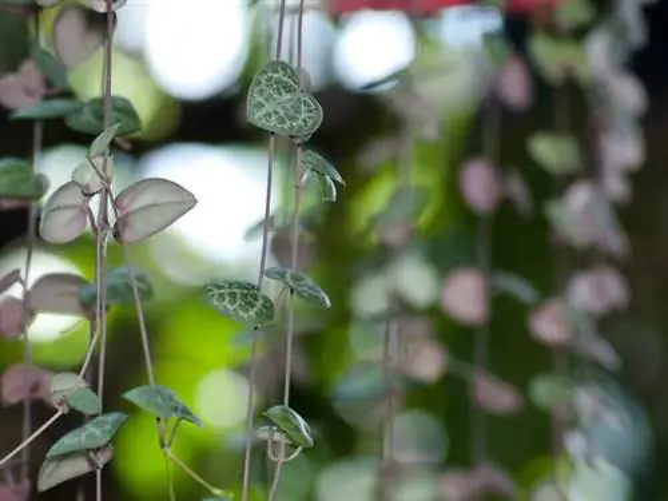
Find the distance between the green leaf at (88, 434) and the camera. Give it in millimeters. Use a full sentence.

The range from the camera to the green leaf at (88, 434) is 312mm.

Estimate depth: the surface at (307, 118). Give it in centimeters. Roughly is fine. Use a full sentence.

Seen from the camera, the surface at (307, 118) lies at a depth of 32cm.

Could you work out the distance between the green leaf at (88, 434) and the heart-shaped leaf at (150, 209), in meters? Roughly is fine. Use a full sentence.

The distance separating the green leaf at (88, 434) and the heart-shaped leaf at (150, 209) is roughly 0.05m.

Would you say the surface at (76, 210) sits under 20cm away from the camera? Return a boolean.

false

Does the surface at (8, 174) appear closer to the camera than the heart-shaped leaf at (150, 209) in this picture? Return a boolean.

false

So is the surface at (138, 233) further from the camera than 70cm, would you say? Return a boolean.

false

